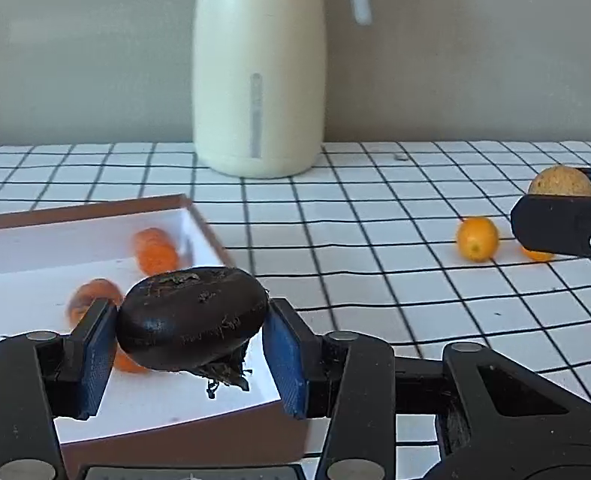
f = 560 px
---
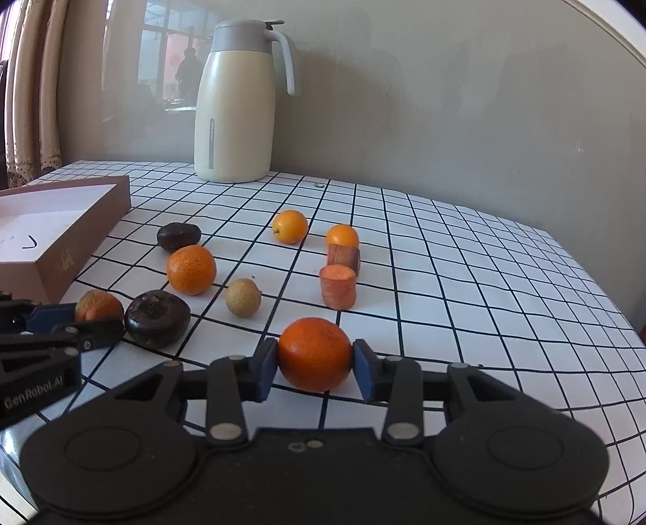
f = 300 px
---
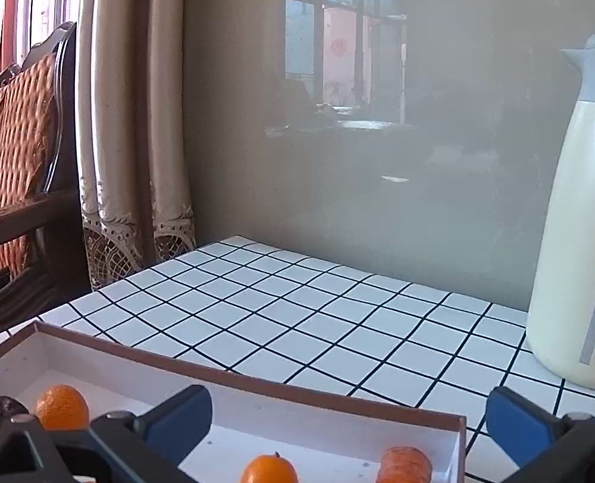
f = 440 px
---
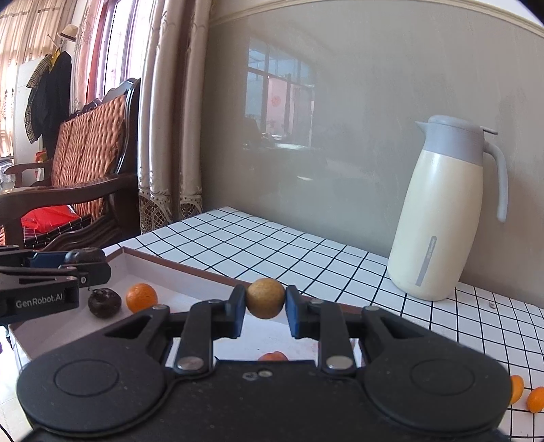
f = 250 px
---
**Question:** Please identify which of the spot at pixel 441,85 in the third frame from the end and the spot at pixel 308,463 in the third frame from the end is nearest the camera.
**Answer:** The spot at pixel 308,463 in the third frame from the end sits closer.

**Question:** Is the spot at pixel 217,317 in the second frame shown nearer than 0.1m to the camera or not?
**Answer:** no

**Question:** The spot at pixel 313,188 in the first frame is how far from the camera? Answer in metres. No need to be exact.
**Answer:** 0.53m or so.

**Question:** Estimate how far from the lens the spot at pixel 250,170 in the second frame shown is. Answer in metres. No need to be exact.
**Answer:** Roughly 0.45m from the viewpoint.

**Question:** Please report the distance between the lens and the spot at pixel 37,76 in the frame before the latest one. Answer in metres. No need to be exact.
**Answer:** It's roughly 0.78m from the lens.

